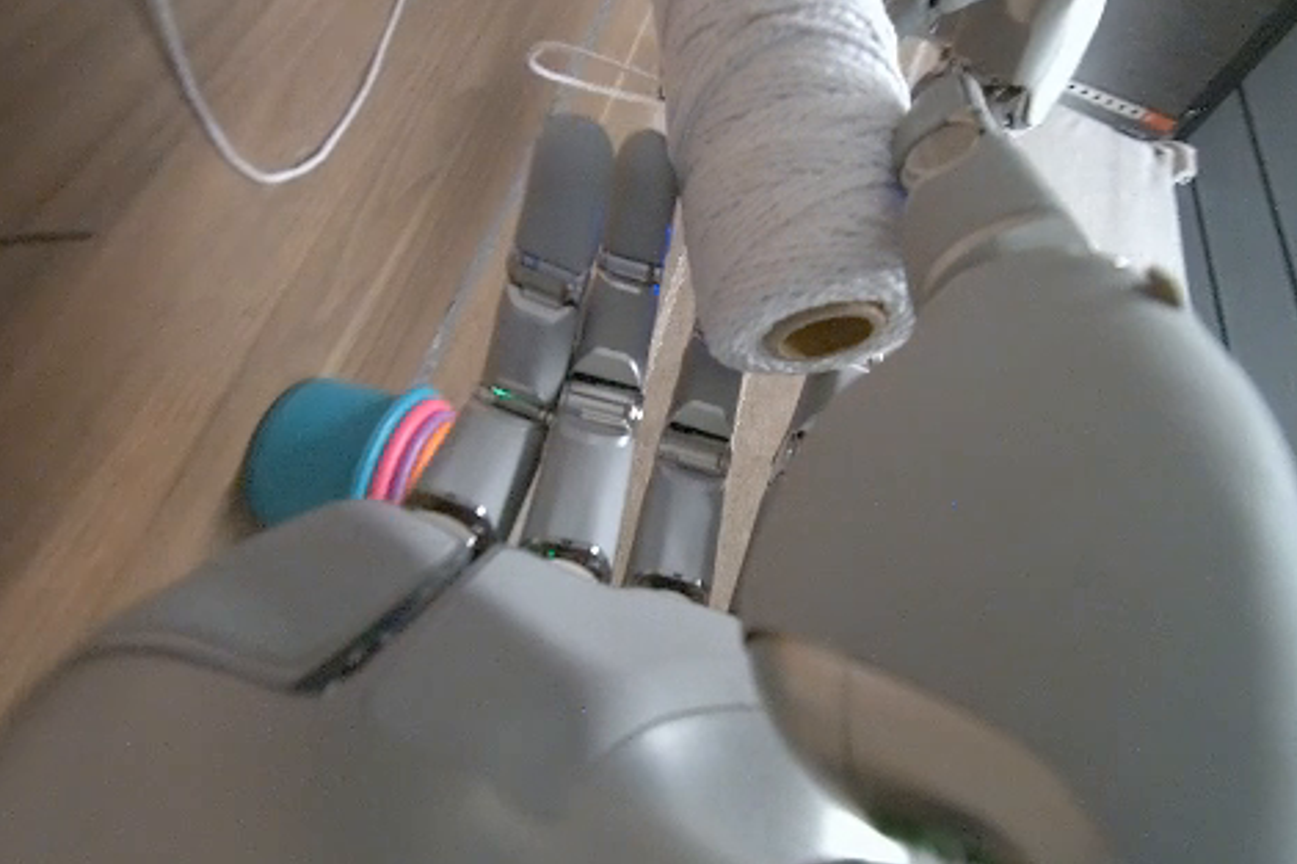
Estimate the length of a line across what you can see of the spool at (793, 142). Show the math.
Physical size ≈ 4.3 cm
Opposite edges: (670, 157), (892, 131)
Size in pixels = √((892 − 670)² + (157 − 131)²) = 224 px
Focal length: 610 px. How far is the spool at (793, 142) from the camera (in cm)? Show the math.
Distance from the camera = focal length × physical size ÷ size in pixels = 610 × 4.3 ÷ 224 = 11.7 cm
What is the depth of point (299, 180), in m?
0.20
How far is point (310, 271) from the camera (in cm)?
22.1
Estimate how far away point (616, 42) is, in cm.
56.2
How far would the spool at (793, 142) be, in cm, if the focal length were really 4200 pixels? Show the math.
Distance from the camera = focal length × physical size ÷ size in pixels = 4200 × 4.3 ÷ 224 = 80.6 cm
